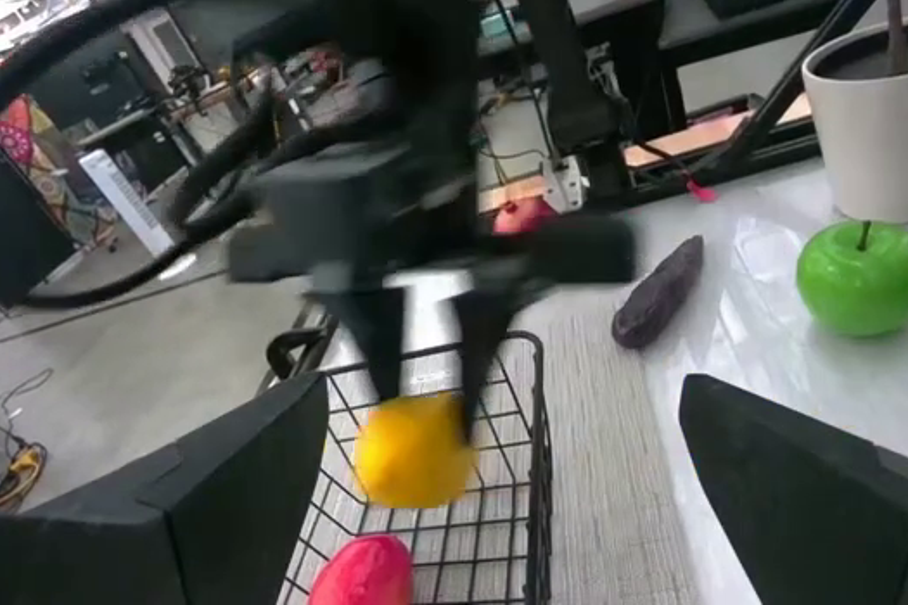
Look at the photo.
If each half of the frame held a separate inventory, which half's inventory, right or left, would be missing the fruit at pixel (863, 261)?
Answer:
Left
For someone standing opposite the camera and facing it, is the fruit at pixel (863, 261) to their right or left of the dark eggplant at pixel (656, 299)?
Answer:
Left
